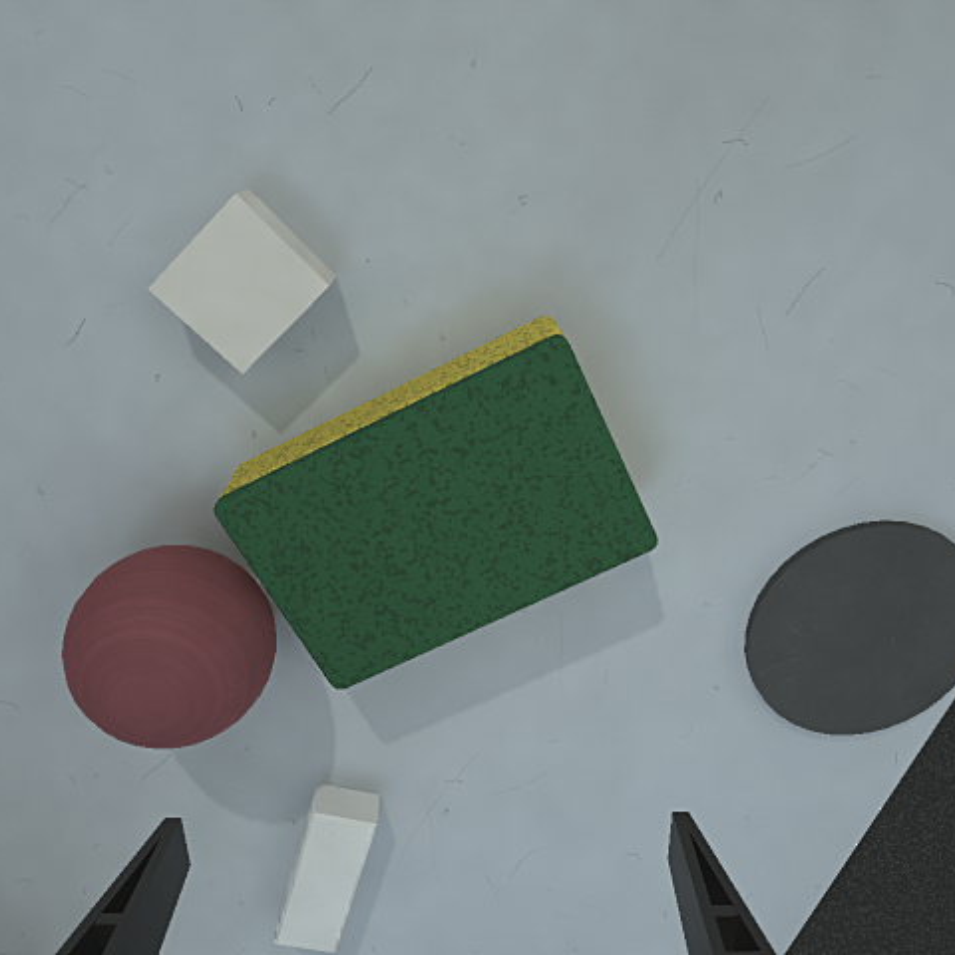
Q1. Please find the distance between the block near 243,281 and the gripper's fingertips. (in cm) Just the number.
A1. 15.9

Q2. Where's the block near 327,868 relative to you, gripper frame, all three ways? (in cm)
A2. left: 5.0, then down: 15.3, then forward: 13.4

Q3. Is the ball right of the gripper or left of it?
A3. left

Q4. How far must I push the gripper forward so the fingertips line up with the coaster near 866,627? (in cm) Just the number.
A4. 15.9

Q5. Sideways, where's the coaster compared to the fingertips? (in cm)
A5. right: 14.1

Q6. What is the two-direction offset between the gripper axis and the spot at pixel 337,245? (in cm)
A6. left: 3.4, then up: 6.2

